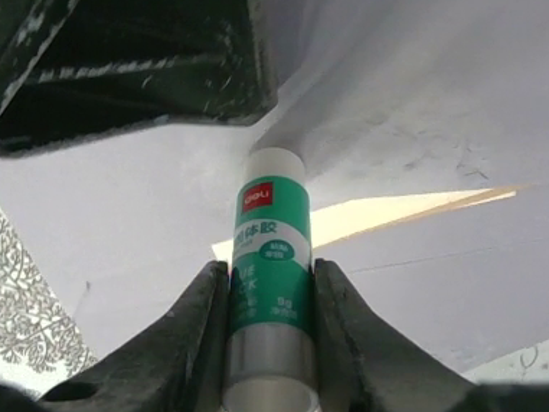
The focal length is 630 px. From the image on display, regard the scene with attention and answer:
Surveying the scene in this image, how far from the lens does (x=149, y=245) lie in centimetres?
20.4

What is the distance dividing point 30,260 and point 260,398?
0.124m

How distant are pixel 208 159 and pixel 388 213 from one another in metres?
0.056

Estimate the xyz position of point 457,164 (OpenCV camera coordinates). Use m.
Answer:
(0.052, -0.012, 0.177)

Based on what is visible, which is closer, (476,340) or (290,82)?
(290,82)

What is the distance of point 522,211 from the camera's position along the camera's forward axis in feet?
0.599

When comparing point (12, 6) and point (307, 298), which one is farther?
point (307, 298)

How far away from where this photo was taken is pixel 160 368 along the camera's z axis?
8.3cm

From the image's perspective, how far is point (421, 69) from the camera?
162mm

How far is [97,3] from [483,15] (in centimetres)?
9.6

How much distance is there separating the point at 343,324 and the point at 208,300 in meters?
0.027

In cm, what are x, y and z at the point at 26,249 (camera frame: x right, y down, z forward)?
(-8.4, 1.5, 21.1)

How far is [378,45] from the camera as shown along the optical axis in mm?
160

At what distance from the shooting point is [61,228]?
204 mm

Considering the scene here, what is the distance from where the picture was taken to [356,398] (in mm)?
72

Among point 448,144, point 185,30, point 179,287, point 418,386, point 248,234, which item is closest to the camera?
point 418,386

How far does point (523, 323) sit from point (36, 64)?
174mm

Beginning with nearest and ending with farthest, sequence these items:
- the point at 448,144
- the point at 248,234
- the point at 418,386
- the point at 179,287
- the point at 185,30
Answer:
the point at 418,386
the point at 185,30
the point at 248,234
the point at 448,144
the point at 179,287

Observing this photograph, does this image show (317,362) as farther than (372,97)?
No

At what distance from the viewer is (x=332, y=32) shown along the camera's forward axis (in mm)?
159

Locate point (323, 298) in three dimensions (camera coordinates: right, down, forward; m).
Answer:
(0.009, 0.017, 0.116)

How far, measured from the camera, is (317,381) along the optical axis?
0.404ft

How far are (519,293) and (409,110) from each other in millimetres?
75
